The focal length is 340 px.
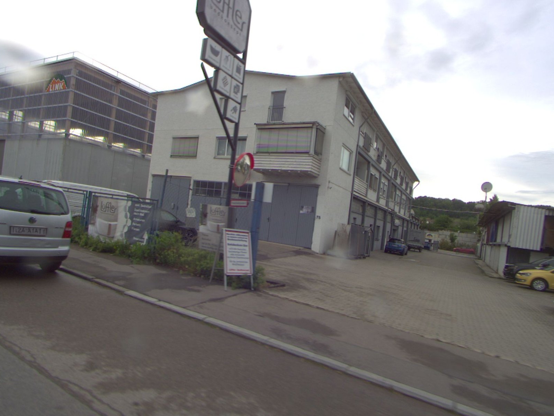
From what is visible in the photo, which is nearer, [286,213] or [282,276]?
[282,276]

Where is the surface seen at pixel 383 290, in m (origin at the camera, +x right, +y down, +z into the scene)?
(3.05, 2.28, 9.90)

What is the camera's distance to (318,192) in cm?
1911

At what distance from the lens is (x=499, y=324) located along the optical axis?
7486 mm

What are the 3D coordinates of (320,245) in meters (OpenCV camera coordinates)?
(2.41, 2.01, 18.91)

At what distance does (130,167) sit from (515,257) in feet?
110

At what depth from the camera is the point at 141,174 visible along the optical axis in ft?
119

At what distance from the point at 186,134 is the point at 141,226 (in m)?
16.5

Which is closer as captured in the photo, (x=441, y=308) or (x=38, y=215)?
(x=38, y=215)

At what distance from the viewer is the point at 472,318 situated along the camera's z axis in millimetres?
7742

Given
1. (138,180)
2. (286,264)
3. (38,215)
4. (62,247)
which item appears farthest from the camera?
(138,180)

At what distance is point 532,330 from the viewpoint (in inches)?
289

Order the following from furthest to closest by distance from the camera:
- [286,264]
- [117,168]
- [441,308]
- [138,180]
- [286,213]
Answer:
[138,180] → [117,168] → [286,213] → [286,264] → [441,308]

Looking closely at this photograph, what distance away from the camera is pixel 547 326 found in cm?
802

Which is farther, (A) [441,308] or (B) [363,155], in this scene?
(B) [363,155]

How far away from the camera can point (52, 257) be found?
18.7ft

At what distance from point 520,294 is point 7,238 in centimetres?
1701

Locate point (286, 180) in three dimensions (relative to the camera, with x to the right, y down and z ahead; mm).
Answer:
(533, -1561, 20131)

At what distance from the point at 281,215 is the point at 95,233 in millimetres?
11769

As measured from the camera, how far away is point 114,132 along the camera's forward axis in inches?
1292

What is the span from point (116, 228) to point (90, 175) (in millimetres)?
25602

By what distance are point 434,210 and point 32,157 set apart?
3669 centimetres

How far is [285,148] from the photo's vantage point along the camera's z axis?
1877 centimetres
